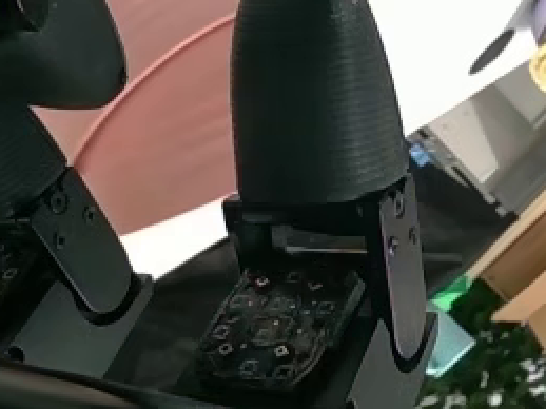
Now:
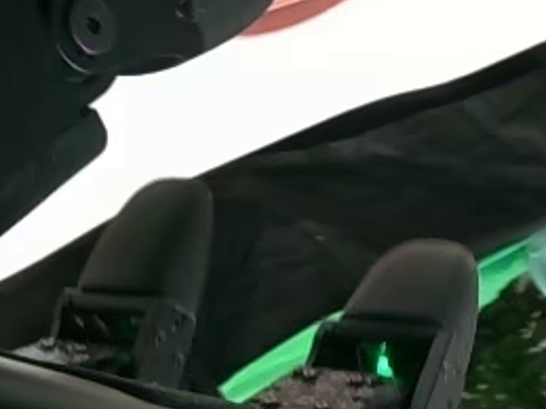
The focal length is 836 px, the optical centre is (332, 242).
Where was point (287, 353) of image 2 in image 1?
out of view
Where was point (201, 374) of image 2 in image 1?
out of view
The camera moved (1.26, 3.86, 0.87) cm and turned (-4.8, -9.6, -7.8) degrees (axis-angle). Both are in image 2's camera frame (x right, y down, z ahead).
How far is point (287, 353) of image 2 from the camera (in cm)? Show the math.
Match in image 1: out of view, so can't triangulate
Depth ≈ 105.6 cm
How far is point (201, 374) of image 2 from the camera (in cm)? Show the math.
Match in image 1: out of view, so can't triangulate
Depth ≈ 100.5 cm
